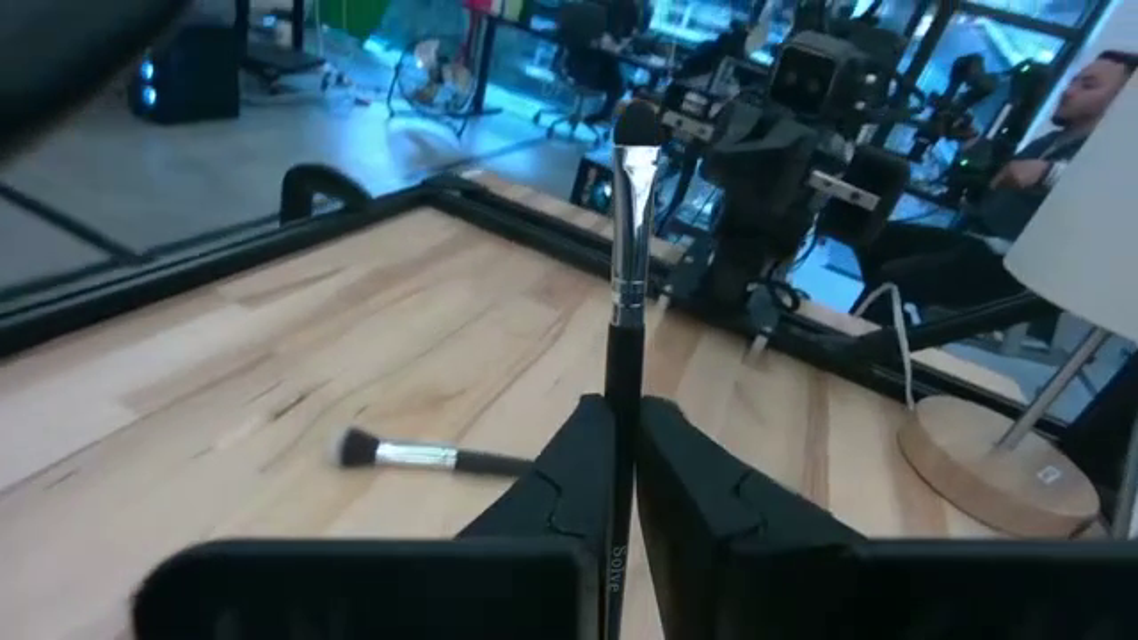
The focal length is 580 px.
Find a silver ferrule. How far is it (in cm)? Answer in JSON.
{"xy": [630, 303], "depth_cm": 9.9}
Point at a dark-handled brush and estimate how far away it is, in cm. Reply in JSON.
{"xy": [361, 450], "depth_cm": 34.2}
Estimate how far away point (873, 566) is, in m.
0.036
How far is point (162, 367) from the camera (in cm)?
37.1
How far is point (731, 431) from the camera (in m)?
0.469
